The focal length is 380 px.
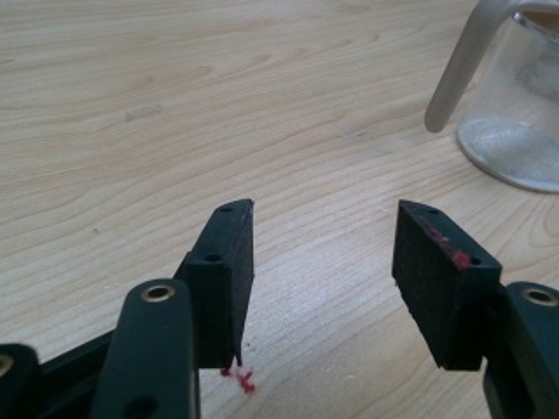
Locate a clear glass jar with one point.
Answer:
(556,114)

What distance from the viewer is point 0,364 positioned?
0.185 feet

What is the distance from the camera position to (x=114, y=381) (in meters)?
0.051

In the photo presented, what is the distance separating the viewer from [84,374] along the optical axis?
65 mm

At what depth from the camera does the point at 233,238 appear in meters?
0.086

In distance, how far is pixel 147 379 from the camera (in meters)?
0.051

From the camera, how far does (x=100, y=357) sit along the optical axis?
0.067 m

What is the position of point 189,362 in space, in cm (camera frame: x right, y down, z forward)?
(-1.3, 2.2, 5.5)

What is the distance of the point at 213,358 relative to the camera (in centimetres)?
8.3

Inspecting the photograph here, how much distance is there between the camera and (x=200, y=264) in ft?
0.247

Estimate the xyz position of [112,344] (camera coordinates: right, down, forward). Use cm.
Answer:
(-2.5, 2.1, 5.8)
